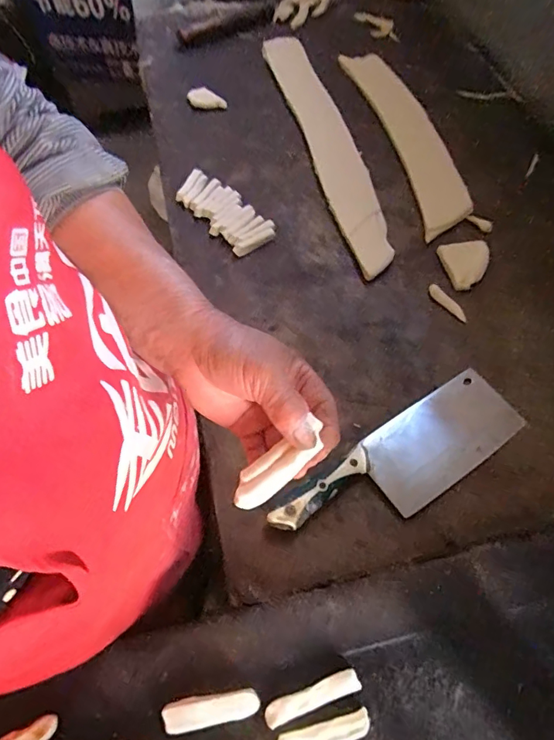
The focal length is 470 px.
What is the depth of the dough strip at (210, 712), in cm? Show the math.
Opposite edges: (162, 721), (259, 698)
Actual span ≈ 7.6 cm
Span in the image = √((259 − 162)² + (721 − 698)²) = 100 px
Distance = focal length × actual span ÷ span in the image = 470 × 7.6 ÷ 100 = 35.7 cm
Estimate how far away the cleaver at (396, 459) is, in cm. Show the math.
Opposite edges: (280, 529), (482, 377)
Actual span ≈ 27.6 cm
Span in the image = √((482 − 280)² + (529 − 377)²) = 253 px
Distance = focal length × actual span ÷ span in the image = 470 × 27.6 ÷ 253 = 51.3 cm
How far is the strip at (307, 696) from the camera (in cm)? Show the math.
Opposite edges: (265, 720), (357, 677)
Actual span ≈ 7.9 cm
Span in the image = √((357 − 265)² + (720 − 677)²) = 102 px
Distance = focal length × actual span ÷ span in the image = 470 × 7.9 ÷ 102 = 36.4 cm
